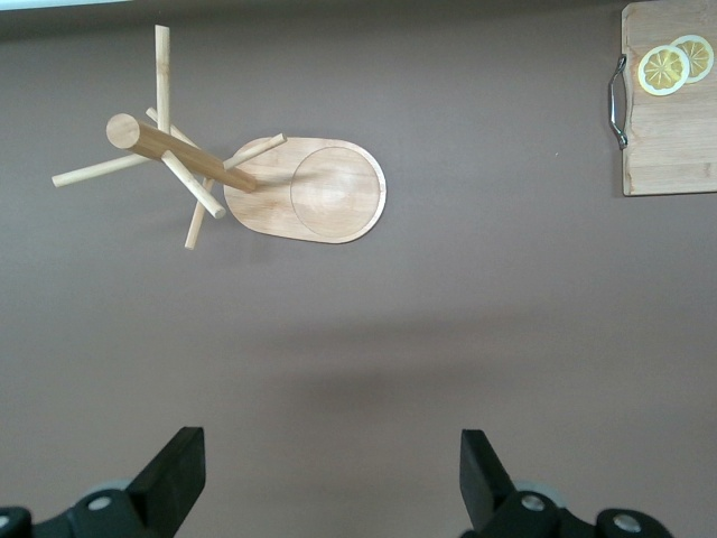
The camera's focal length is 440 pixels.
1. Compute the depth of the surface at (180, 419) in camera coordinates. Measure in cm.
61.8 cm
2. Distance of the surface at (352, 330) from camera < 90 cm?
yes
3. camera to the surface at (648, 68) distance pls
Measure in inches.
21.1 in
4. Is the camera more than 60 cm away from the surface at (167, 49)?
no
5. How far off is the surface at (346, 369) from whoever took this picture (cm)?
60.2 cm
